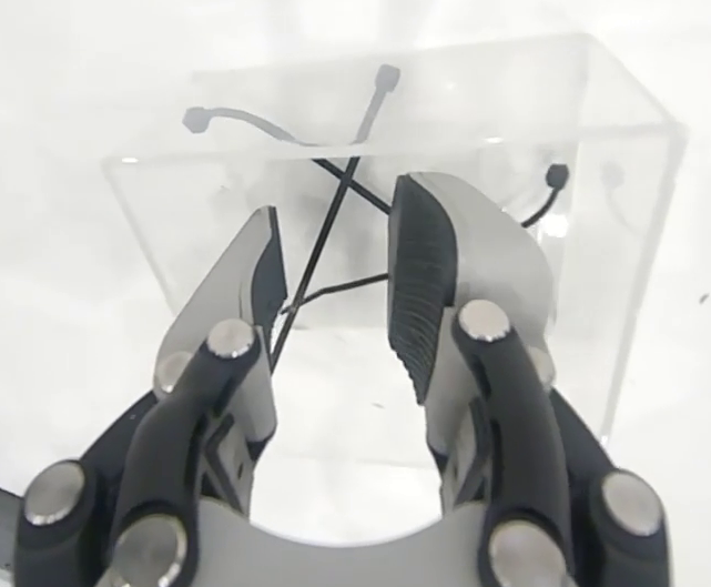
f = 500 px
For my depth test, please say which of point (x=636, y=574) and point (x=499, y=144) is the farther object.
point (x=499, y=144)
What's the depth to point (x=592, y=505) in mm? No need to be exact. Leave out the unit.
73
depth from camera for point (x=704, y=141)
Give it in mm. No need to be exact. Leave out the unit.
108
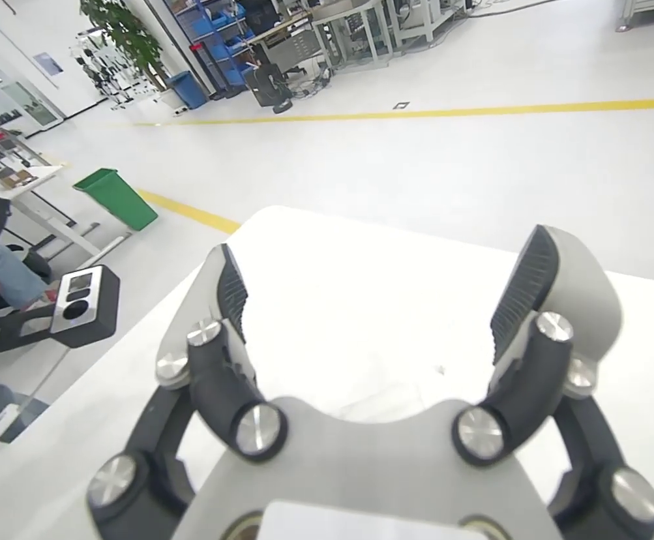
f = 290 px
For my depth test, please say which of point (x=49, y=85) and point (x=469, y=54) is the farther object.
point (x=49, y=85)
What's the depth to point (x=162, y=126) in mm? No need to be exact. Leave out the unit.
5014
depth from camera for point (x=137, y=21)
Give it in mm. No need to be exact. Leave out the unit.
4147
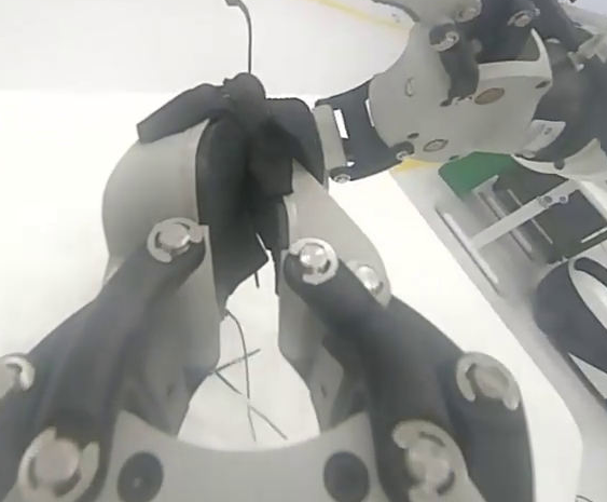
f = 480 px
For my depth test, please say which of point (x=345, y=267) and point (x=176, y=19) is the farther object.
point (x=176, y=19)
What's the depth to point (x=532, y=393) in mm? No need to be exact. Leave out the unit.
710
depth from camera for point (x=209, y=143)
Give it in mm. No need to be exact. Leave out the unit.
121
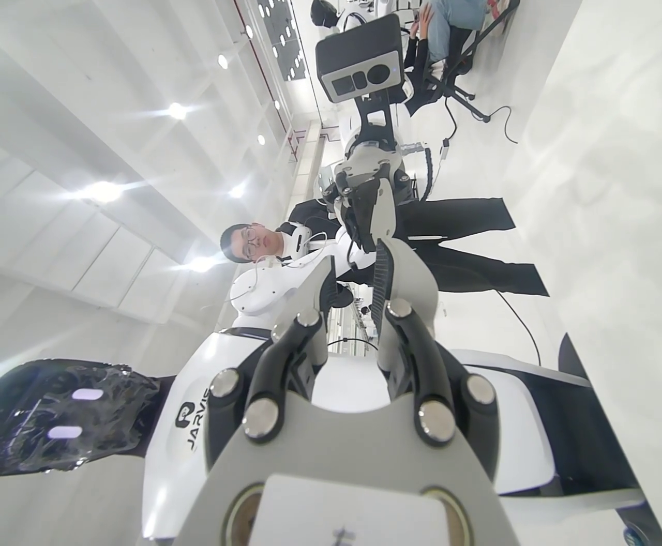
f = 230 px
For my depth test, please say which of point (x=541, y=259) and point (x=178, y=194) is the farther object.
point (x=178, y=194)
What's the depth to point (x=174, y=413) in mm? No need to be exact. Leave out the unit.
340
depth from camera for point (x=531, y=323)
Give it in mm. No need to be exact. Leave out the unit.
1526
